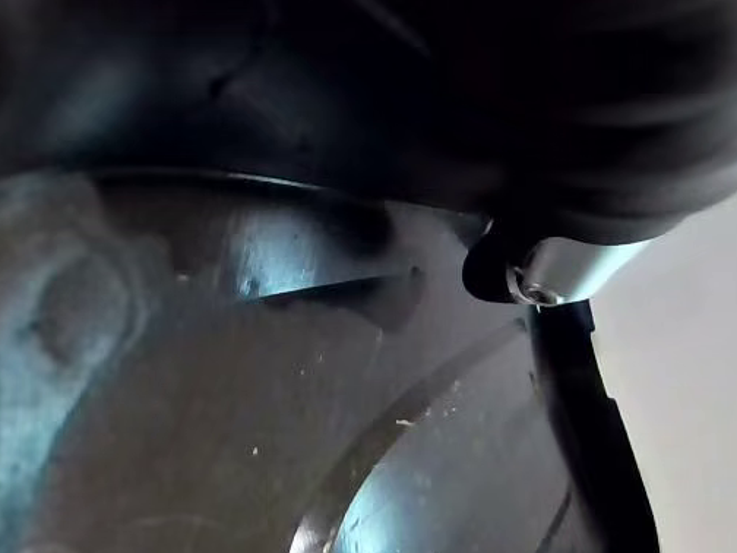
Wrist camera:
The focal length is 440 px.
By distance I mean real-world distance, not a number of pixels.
Euclidean the spot at <234, 139>–the spot at <145, 329>: 0.038 m
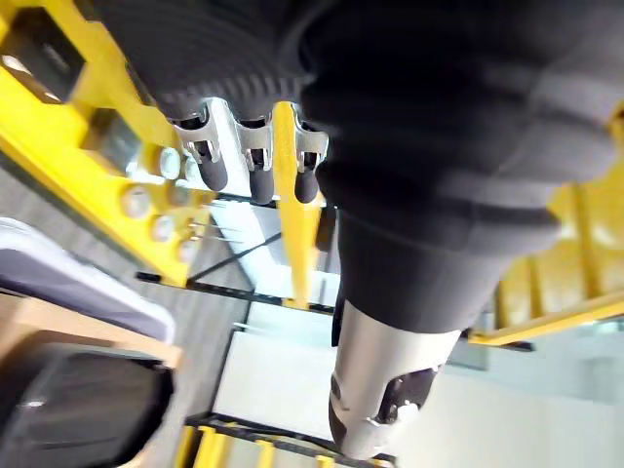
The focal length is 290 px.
Euclidean the spot at <104, 280>–the spot at <411, 307>: 0.440 m
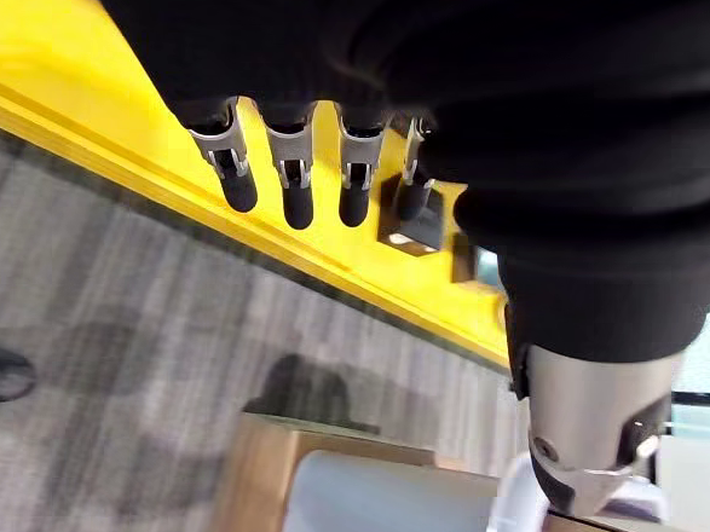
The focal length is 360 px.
Euclidean the spot at <213, 258>–the spot at <3, 271>: 0.256 m
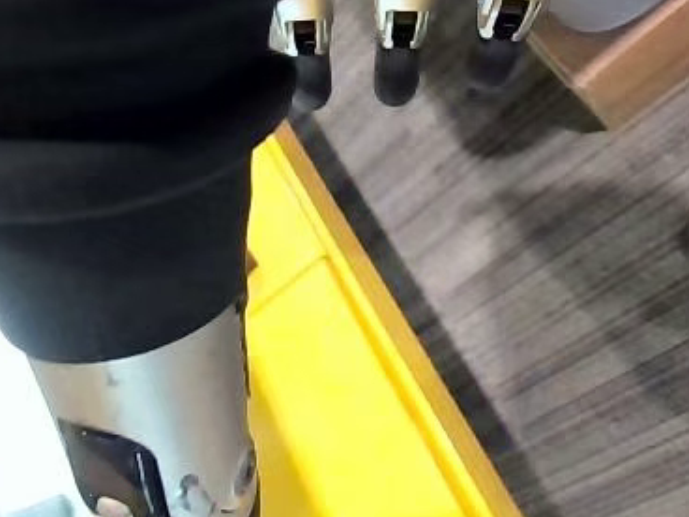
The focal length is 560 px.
Euclidean the spot at <313, 246>–the spot at <637, 383>: 0.348 m
